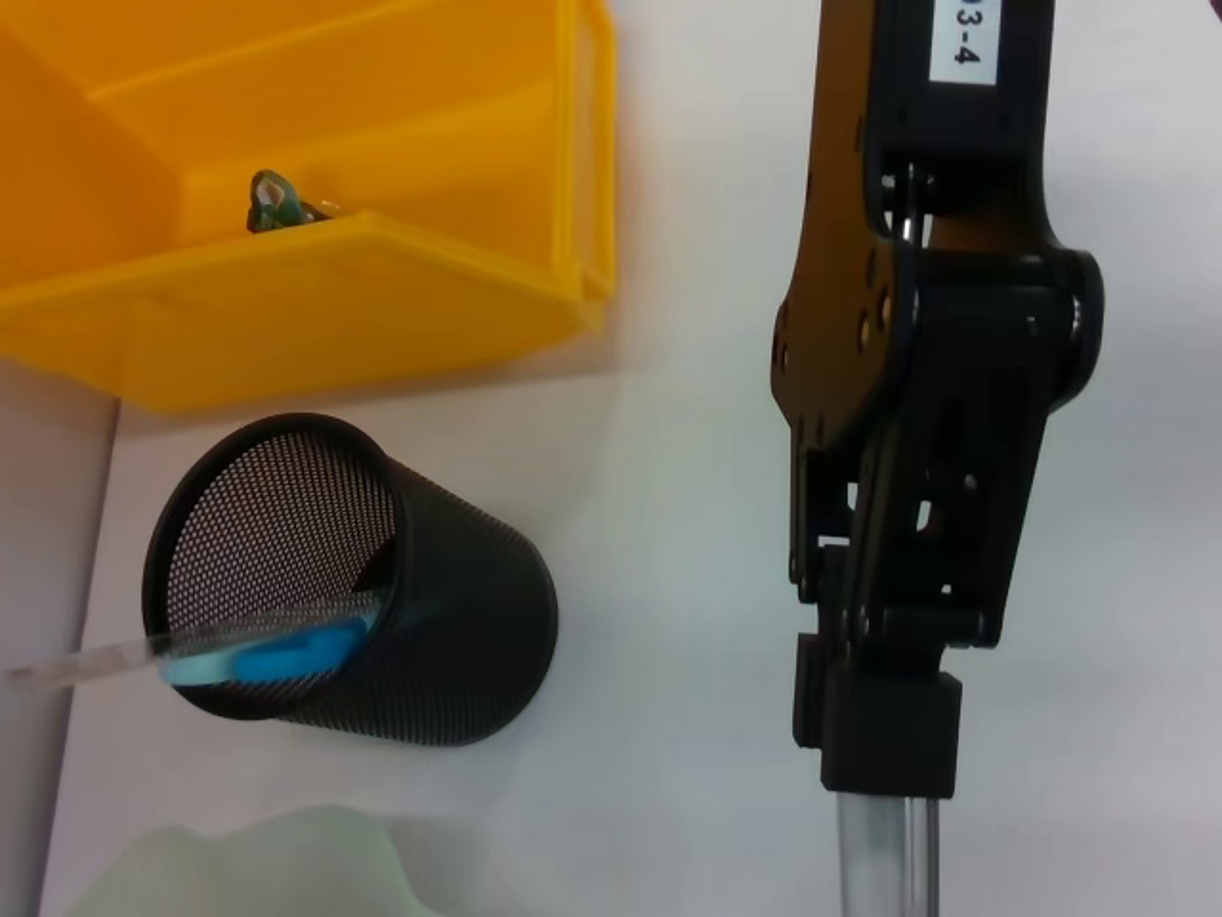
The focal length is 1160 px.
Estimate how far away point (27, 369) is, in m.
0.45
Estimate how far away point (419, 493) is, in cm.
31.8
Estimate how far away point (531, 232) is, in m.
0.44
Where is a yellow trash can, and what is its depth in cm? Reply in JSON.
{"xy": [451, 123], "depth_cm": 46.8}
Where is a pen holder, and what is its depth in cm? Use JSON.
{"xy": [294, 516], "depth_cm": 36.3}
